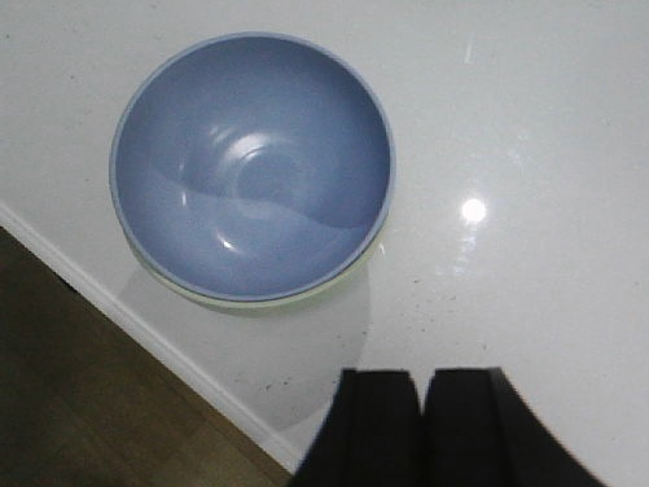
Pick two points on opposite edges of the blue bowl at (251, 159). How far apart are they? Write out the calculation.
Physical span ≈ 13.4 cm
Opposite edges: (110, 169), (393, 169)
Span in the image = 393 − 110 = 283 px
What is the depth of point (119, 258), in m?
0.37
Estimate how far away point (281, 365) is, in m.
0.34
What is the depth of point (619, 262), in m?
0.38
